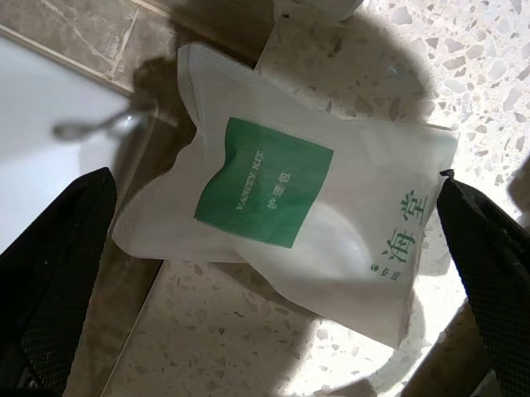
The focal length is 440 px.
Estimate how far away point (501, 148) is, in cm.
13.7
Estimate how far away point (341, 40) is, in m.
0.133
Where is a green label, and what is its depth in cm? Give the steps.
Position in the image: (251, 199)
Opposite edges: (244, 236), (283, 133)
Apparent size = √((283 − 244)² + (236 − 133)²) = 110 px
Physical size ≈ 3.3 cm
Distance from the camera = focal length × physical size ÷ apparent size = 440 × 3.3 ÷ 110 = 13.2 cm
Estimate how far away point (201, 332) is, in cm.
16.0
